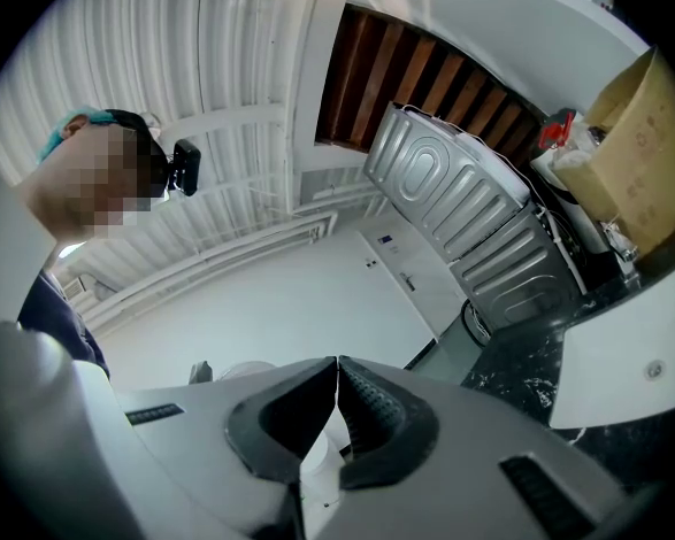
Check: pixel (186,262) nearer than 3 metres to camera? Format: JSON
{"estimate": true}
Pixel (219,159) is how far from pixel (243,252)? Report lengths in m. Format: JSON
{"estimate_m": 1.04}
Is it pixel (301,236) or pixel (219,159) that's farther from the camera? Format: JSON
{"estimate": "pixel (301,236)"}
